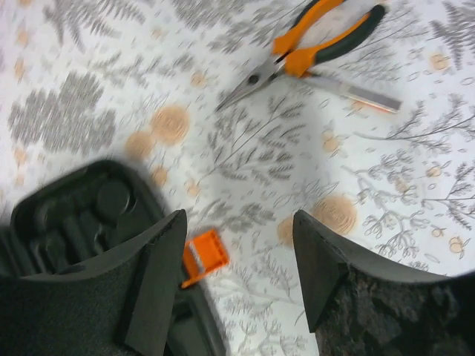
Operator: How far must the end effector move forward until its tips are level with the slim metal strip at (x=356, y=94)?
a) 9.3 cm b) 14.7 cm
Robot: b
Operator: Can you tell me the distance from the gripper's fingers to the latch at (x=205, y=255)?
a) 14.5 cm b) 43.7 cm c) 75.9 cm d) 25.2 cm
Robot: a
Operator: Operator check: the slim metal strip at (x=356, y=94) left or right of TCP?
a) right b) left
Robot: a
